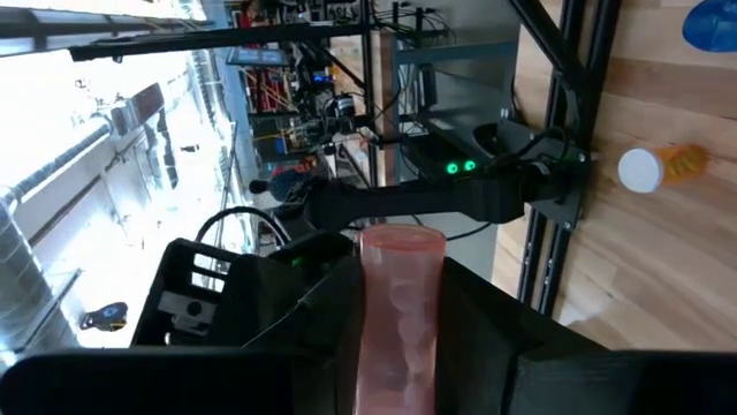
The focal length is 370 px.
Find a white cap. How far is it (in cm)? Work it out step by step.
Position in the image: (640, 165)
Edge pixels: (640, 149), (640, 191)
Apparent size = 191 - 149 = 42 px
True size ~ 4.5 cm
Distance from the camera = focal length * true size / apparent size = 370 * 4.5 / 42 = 39.6 cm
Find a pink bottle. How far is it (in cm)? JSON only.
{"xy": [403, 248], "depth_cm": 9.3}
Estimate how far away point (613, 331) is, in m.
0.545
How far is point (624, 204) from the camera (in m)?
0.484
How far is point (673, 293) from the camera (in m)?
0.441
